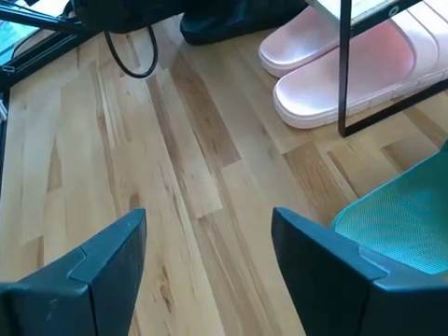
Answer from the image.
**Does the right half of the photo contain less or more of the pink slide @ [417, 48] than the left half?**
More.

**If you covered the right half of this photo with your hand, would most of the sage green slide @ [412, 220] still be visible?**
No.

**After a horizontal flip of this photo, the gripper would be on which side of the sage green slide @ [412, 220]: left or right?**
Right.

